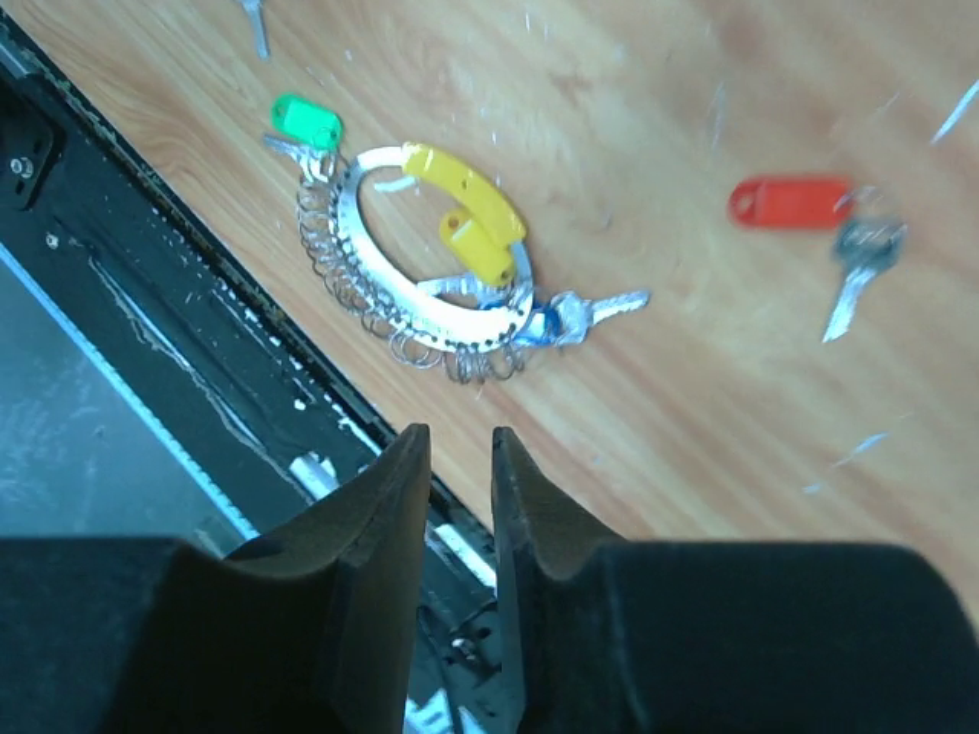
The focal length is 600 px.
1. If something were placed exactly halfway between the red tag near (776, 202) and the green key near (303, 121), would it appear to the left of the red tag near (776, 202)?
Yes.
2. If you nudge a selection box from the red tag near (776, 202) to the green key near (303, 121) on this image using arrow keys, do you press left or right?
Left.
